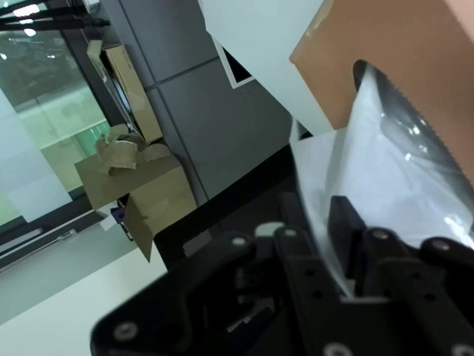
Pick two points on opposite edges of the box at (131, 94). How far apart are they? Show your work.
True size ≈ 37.4 cm
Edges: (100, 40), (157, 139)
Apparent size = √((157 − 100)² + (139 − 40)²) = 114 px
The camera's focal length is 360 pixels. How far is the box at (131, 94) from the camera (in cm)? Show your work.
Depth = focal length × true size / apparent size = 360 × 37.4 / 114 = 118.1 cm
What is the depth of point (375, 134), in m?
0.179
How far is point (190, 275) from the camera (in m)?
0.102
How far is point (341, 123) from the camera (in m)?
0.233
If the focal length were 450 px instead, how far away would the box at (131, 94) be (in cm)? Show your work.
Depth = focal length × true size / apparent size = 450 × 37.4 / 114 = 147.6 cm
